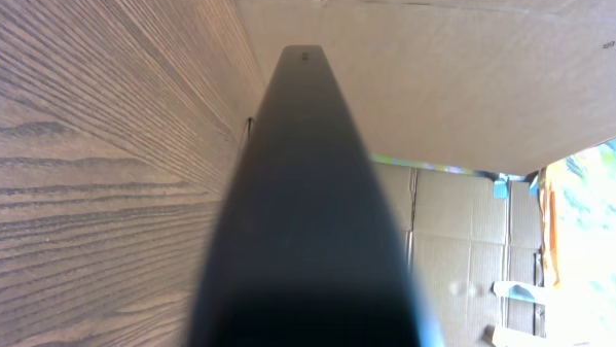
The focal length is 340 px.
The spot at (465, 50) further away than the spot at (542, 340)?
no
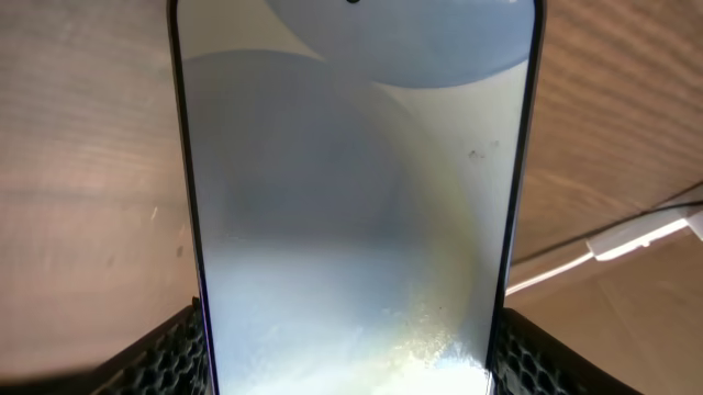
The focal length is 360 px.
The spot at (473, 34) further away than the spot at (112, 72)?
no
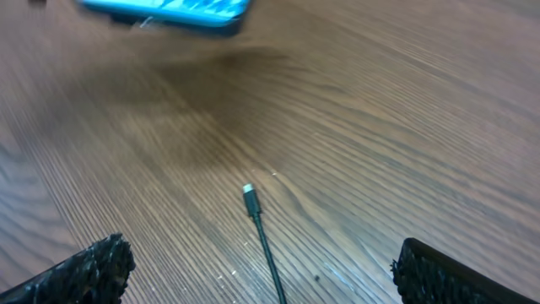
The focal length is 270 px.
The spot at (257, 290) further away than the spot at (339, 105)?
no
